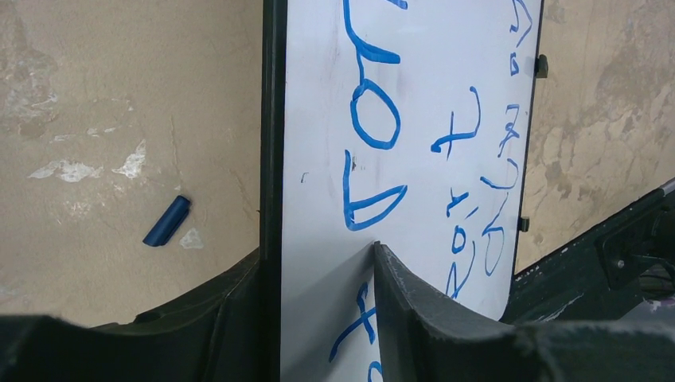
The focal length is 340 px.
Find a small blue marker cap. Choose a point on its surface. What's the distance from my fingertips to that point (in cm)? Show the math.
Where the fingertips would meet: pixel (324, 250), depth ≈ 14.8 cm
Small blue marker cap: pixel (169, 222), depth ≈ 25.3 cm
Ahead = object depth − fingertip depth = 25.3 − 14.8 = 10.5 cm
Right of the fingertips ≈ -12.1 cm
Down from the fingertips ≈ -0.3 cm
Total distance = √(ahead² + right² + down²) = √(10.5² + (-12.1)² + (-0.3)²) = 16.0 cm
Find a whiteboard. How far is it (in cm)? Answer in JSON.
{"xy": [411, 71], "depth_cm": 16.5}
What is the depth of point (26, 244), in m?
0.232
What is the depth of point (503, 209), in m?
0.280
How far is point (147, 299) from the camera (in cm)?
26.0
